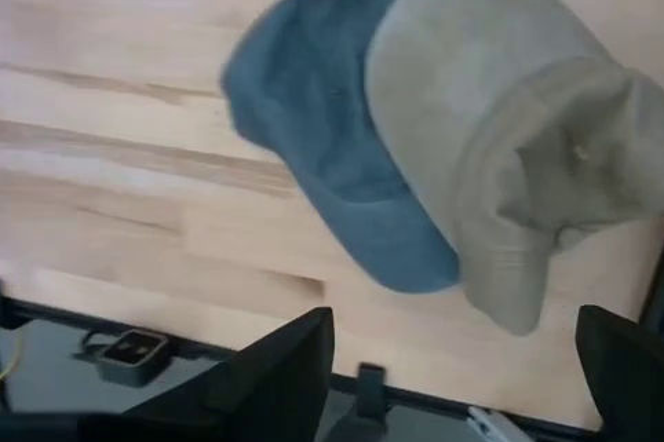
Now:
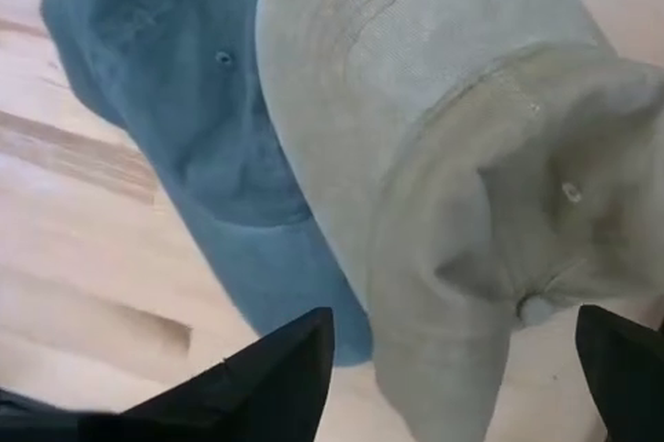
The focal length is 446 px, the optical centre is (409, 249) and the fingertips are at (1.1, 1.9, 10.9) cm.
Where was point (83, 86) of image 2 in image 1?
[247, 125]
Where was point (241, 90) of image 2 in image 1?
[351, 113]
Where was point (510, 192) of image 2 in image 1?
[539, 158]
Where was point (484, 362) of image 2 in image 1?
[534, 268]
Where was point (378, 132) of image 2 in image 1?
[451, 134]
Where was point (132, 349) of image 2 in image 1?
[283, 301]
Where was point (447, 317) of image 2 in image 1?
[504, 238]
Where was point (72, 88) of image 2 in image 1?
[235, 127]
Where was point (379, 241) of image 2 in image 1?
[458, 199]
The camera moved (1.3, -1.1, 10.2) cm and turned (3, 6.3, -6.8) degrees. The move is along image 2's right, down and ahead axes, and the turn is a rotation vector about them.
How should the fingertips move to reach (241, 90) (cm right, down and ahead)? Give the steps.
Same point in image 1: (351, 113)
Lens distortion: small
With the camera's turn undone = (351, 113) rotated by (-3, -6.3, 6.8) degrees = (317, 127)
Shift in x = 317 - 241 = 76 px
Pixels from centre = 317 - 409 = -92 px
Depth = (focal length × move right - pixels from centre × move ahead) / shift = (446 × 1.3 - (-92) × 10.2) / 76 = (579.8 - (-938.4)) / 76 = 1518.2 / 76 = 20.0 cm
Right of the camera = (x - centre x) × depth / focal length = (241 - 409) × 20.0 / 446 = -7.5 cm
Down from the camera = (y - centre y) × depth / focal length = (90 - 249) × 20.0 / 446 = -7.1 cm
Offset = (right, down, depth) - fingertips = (-7.5, -7.1, 20.0) - (1.1, 1.9, 10.9) = (-8.6, -9.0, 9.1) cm
Between the fingers? no
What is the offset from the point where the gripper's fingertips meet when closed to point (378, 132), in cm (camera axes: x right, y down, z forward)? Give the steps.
Same point in image 1: (451, 134)
Lens distortion: small
With the camera's turn undone = (451, 134) rotated by (-3, -6.3, 6.8) degrees = (413, 162)
Shift in x = 413 - 378 = 35 px
Pixels from centre = 413 - 409 = 4 px
Depth = (focal length × move right - pixels from centre × move ahead) / shift = (446 × 1.3 - 4 × 10.2) / 35 = (579.8 - 40.8) / 35 = 539 / 35 = 15.4 cm
Right of the camera = (x - centre x) × depth / focal length = (378 - 409) × 15.4 / 446 = -1.1 cm
Down from the camera = (y - centre y) × depth / focal length = (132 - 249) × 15.4 / 446 = -4.0 cm
Offset = (right, down, depth) - fingertips = (-1.1, -4.0, 15.4) - (1.1, 1.9, 10.9) = (-2.2, -5.9, 4.5) cm
Between the fingers? no
